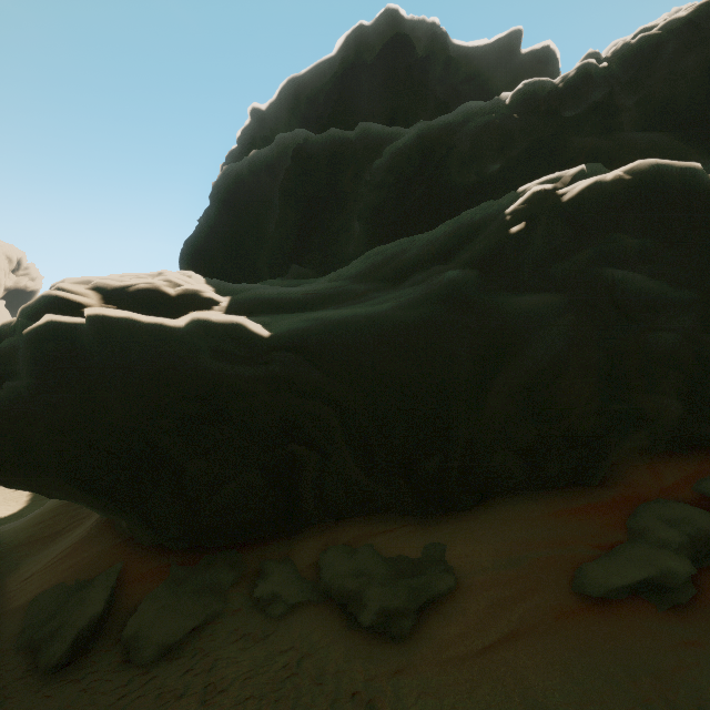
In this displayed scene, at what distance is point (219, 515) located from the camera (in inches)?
421

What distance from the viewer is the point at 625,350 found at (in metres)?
9.95

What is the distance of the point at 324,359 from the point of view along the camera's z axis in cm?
912

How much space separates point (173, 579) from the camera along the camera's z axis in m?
10.3

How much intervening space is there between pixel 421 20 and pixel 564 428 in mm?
54055

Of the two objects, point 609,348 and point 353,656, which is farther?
point 609,348

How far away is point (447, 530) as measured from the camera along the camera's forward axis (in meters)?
9.27

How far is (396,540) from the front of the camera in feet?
31.3

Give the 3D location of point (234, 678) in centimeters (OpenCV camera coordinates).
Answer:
(-255, 684, 751)

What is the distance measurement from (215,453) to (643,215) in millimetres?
14191

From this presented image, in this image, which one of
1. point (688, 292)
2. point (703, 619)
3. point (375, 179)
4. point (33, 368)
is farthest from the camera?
point (375, 179)

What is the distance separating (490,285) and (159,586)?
12887mm

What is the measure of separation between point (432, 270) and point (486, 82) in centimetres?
4818

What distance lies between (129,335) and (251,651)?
828 centimetres

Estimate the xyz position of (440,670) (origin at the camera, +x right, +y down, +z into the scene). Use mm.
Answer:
(1615, 5928, 6668)

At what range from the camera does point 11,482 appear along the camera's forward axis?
458 inches

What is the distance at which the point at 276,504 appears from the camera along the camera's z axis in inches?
447

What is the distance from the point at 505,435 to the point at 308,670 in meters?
6.90

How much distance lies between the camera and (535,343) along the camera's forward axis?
943 centimetres

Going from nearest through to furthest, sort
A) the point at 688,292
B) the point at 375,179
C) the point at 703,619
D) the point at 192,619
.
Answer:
1. the point at 703,619
2. the point at 688,292
3. the point at 192,619
4. the point at 375,179

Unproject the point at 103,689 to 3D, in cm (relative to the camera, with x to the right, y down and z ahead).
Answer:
(-550, 732, 777)

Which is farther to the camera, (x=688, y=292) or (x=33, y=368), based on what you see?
(x=33, y=368)

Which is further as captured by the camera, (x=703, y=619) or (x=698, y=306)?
(x=698, y=306)
